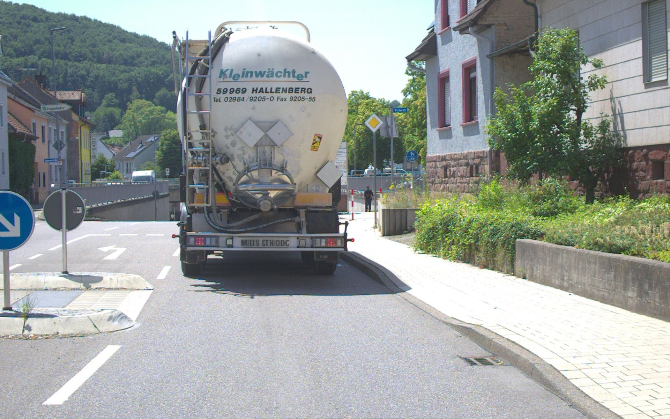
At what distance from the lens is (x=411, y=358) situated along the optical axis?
10.4 m

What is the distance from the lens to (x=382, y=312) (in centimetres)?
1396

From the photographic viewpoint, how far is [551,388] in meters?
8.83

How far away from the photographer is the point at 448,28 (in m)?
36.3

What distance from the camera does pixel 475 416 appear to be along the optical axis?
7806mm

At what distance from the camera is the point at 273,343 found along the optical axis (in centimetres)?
1124

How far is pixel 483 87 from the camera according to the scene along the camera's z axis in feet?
108

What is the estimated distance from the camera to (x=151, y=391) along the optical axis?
8657 millimetres

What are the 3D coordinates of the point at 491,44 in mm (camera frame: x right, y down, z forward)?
(4092, -4111, 30808)

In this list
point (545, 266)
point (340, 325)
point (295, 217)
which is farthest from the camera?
point (295, 217)

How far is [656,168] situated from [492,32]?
12.0 metres

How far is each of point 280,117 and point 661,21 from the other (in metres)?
6.79

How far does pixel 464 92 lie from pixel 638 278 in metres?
22.4

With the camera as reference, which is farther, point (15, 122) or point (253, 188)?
point (15, 122)

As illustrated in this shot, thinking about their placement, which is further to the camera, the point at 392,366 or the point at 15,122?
the point at 15,122

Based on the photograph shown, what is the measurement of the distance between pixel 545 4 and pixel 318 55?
1392cm

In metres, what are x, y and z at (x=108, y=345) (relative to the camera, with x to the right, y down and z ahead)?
(-2.06, 1.28, 10.97)

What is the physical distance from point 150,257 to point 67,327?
1191 centimetres

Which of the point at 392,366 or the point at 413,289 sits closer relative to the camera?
the point at 392,366

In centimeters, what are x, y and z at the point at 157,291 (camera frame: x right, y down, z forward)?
(-240, 118, 1638)

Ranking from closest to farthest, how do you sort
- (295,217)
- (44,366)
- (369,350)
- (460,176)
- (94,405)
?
(94,405), (44,366), (369,350), (295,217), (460,176)

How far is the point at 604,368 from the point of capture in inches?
359

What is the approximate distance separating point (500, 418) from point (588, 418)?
58cm
